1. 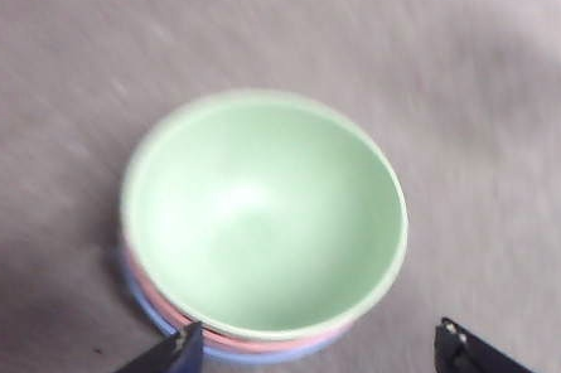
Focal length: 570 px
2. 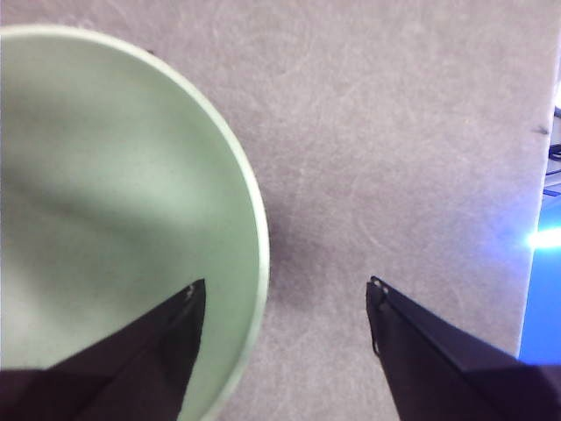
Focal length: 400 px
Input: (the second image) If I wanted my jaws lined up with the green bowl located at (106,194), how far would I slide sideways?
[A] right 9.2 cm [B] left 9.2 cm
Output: B
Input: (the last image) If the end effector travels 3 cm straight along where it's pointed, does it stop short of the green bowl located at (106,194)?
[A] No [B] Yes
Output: B
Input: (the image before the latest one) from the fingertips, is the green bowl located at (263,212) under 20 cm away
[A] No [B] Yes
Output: A
